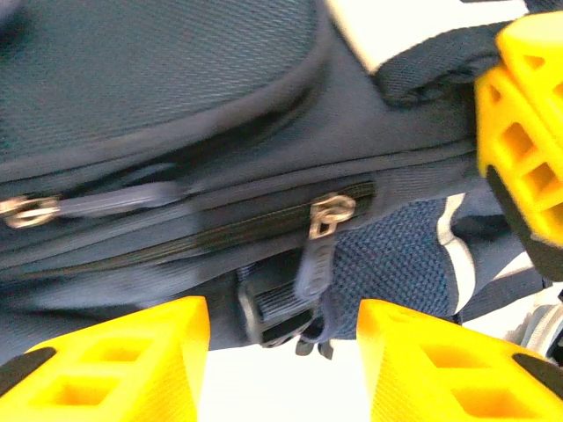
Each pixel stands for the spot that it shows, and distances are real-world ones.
Query: How far does the point at (25, 282) sit from the point at (427, 76)? Roughly is fine.
Result: From the point at (427, 76) to the point at (25, 282) it is 5 inches.
Query: I want the depth gap: how far behind the point at (427, 76) is the point at (478, 279)? Roughly is fine.
Result: The additional distance from the camera to the point at (478, 279), beyond the point at (427, 76), is 3 inches.
Query: Okay, how far behind the point at (396, 347) does the point at (523, 313) sit? Roughly is fine.
Result: The point at (523, 313) is farther from the camera than the point at (396, 347) by 10 inches.
Query: Quick one: depth of the point at (25, 282)? Roughly is fine.
Result: From the viewpoint of this photo, the point at (25, 282) is 4 inches away.
Query: please estimate depth for the point at (454, 309)
Roughly is fine.
Result: From where the picture was taken, the point at (454, 309) is about 7 inches away.
Query: I want to know how far the point at (412, 150) is from the camera. Roughly is fine.
Result: The point at (412, 150) is at a depth of 4 inches.
